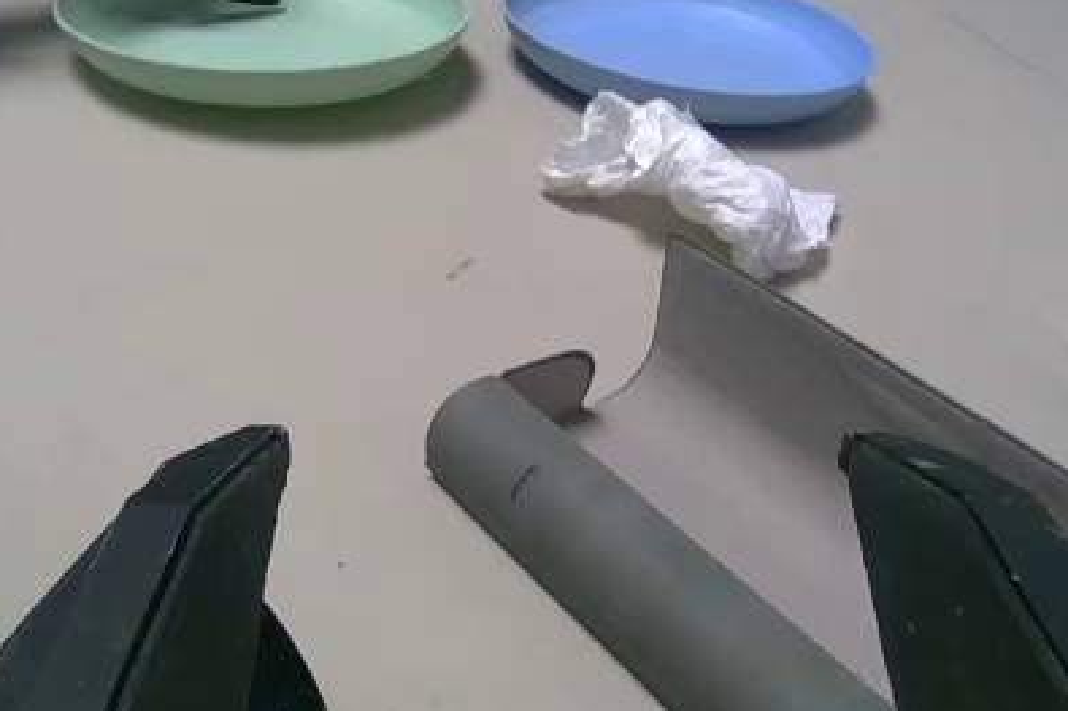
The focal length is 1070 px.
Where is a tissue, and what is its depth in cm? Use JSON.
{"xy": [650, 147], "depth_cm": 39.4}
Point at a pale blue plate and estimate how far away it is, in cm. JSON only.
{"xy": [742, 52], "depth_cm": 57.2}
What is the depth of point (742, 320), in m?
0.294
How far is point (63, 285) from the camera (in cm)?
33.1
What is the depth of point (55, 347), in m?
0.306
